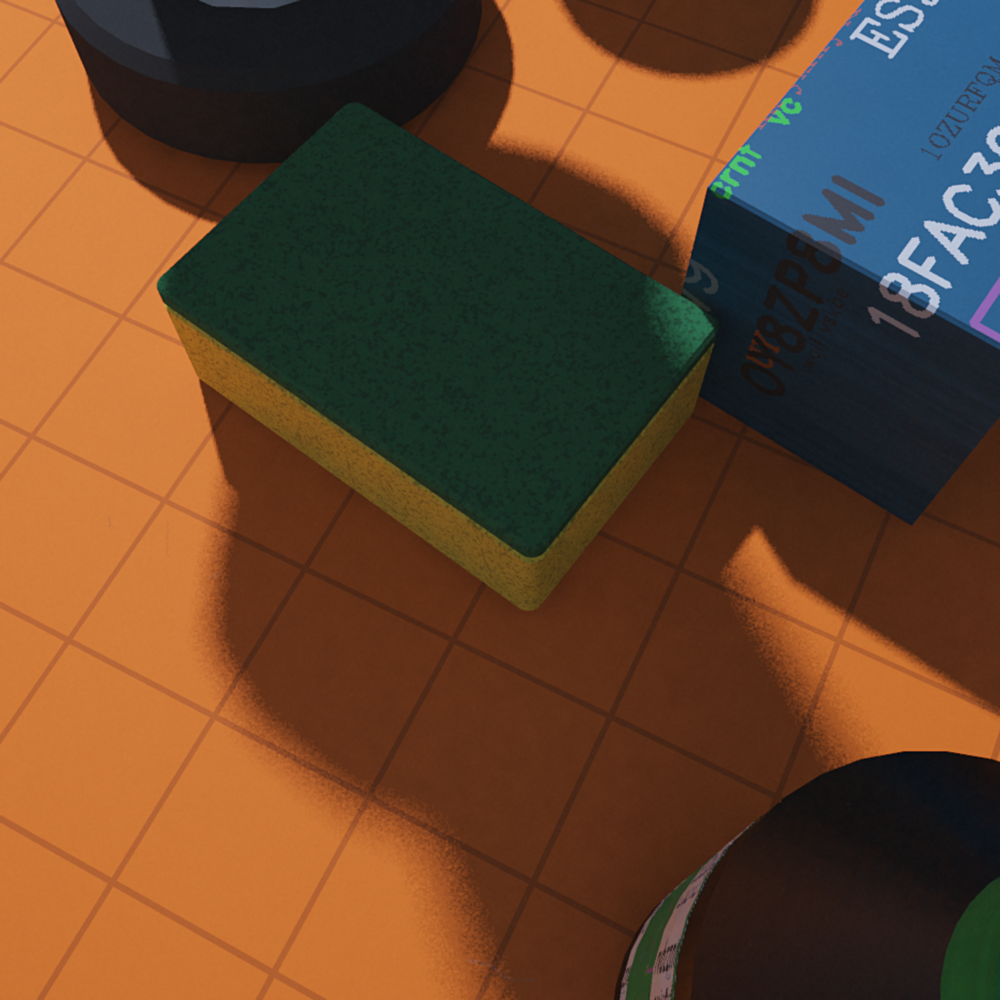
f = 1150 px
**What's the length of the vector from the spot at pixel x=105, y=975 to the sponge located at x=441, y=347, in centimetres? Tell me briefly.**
Roughly 15.0cm in a straight line.

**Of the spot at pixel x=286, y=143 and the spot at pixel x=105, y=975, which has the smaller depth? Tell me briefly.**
The spot at pixel x=105, y=975 is closer.

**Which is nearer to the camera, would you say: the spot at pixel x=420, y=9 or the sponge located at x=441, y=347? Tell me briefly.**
The sponge located at x=441, y=347 is in front.

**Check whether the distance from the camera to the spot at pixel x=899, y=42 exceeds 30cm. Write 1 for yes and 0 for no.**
0

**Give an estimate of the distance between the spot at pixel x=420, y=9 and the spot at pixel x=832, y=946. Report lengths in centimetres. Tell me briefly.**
Roughly 26.3cm.

